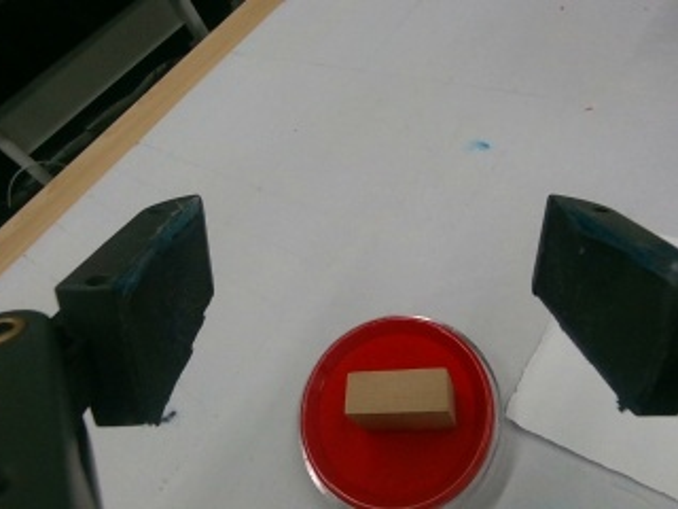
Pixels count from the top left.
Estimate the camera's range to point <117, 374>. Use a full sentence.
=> The camera is separated from point <117, 374> by 0.076 m.
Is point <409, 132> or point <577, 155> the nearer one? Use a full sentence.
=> For point <409, 132> versus point <577, 155>, closer to the camera is point <577, 155>.
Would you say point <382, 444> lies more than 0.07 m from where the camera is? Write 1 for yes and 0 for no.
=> 1
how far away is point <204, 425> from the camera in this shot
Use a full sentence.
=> The distance from the camera to point <204, 425> is 0.214 m.
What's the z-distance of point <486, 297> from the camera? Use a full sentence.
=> The distance between the lens and point <486, 297> is 0.203 m.
